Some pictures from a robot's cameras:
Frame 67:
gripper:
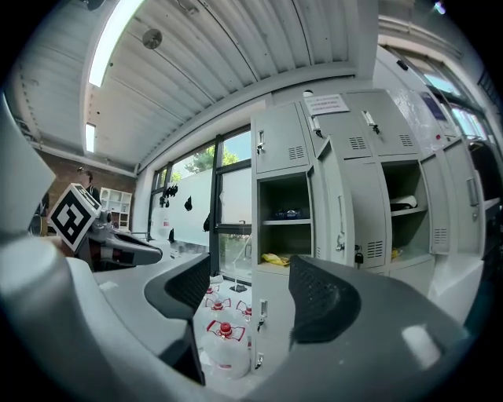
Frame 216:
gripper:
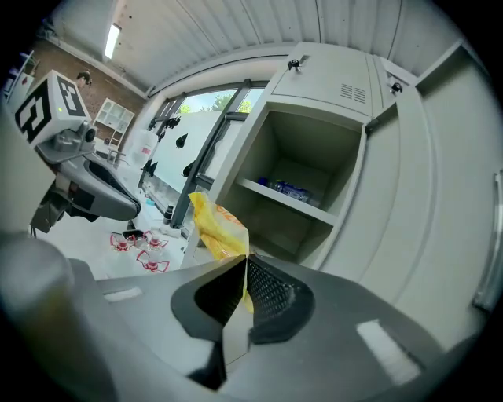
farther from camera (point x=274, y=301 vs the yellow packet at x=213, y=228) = The yellow packet at x=213, y=228.
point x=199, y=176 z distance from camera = 1.2 m.
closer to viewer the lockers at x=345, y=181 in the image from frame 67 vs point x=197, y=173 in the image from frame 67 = The lockers at x=345, y=181 in the image from frame 67.
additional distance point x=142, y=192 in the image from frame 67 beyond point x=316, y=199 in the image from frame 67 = 2.3 m.
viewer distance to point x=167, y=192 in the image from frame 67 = 2.4 m.
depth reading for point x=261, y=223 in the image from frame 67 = 0.6 m.
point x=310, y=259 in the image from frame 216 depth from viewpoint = 0.3 m.
